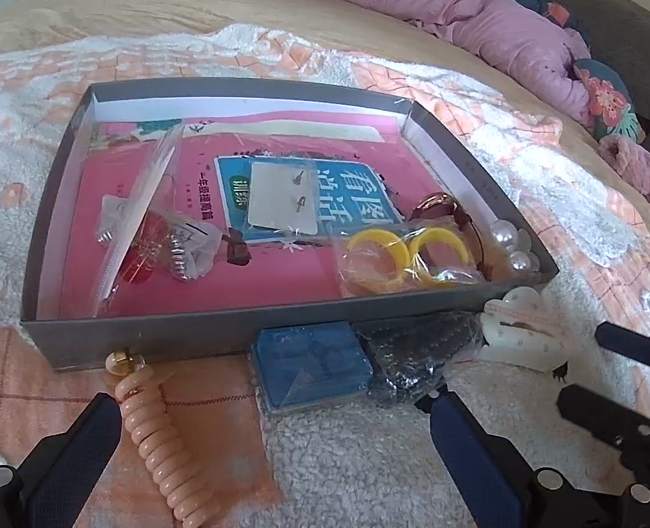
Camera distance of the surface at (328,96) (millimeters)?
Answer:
Roughly 329 millimeters
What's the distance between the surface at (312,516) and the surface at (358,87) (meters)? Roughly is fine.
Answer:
Roughly 0.41 meters
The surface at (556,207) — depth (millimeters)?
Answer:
Roughly 380 millimeters
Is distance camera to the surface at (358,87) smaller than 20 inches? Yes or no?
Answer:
Yes
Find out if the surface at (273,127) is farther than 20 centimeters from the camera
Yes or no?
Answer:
Yes
